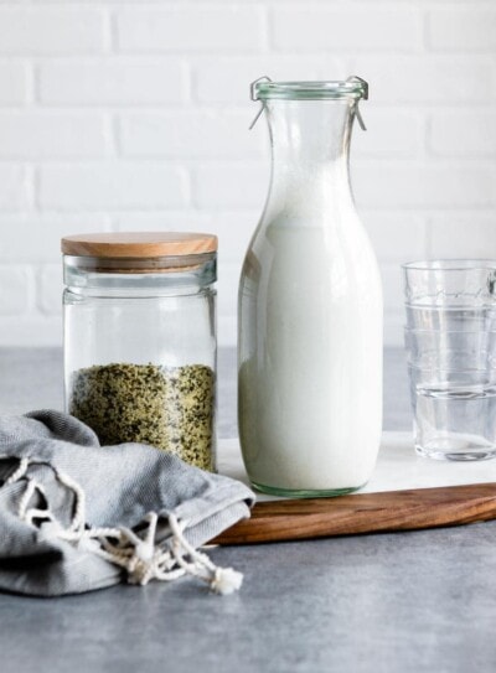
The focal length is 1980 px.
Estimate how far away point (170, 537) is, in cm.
114.0
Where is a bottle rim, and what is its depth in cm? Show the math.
Location: (310, 89)
Opposite edges: (252, 91), (367, 88)
Size in pixels = sqrt((367 - 252)**2 + (91 - 88)**2) = 115 px
True size ~ 7.1 cm
Depth = focal length * true size / size in pixels = 1980 * 7.1 / 115 = 122.2 cm
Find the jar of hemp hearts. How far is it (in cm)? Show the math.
Location: (141, 338)
Opposite edges: (127, 234), (164, 450)
Size in pixels = sqrt((164 - 127)**2 + (450 - 234)**2) = 219 px
True size ~ 13.8 cm
Depth = focal length * true size / size in pixels = 1980 * 13.8 / 219 = 124.8 cm
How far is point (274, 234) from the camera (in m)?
1.226
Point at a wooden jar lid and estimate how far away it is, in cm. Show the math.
Location: (138, 244)
Opposite edges: (61, 246), (216, 243)
Size in pixels = sqrt((216 - 61)**2 + (246 - 243)**2) = 155 px
True size ~ 9.5 cm
Depth = focal length * true size / size in pixels = 1980 * 9.5 / 155 = 121.4 cm
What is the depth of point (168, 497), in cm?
116.9
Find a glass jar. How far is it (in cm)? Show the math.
Location: (309, 304)
Opposite edges: (309, 84), (309, 493)
Size in pixels = 493 - 84 = 409 px
True size ~ 25.3 cm
Depth = focal length * true size / size in pixels = 1980 * 25.3 / 409 = 122.5 cm
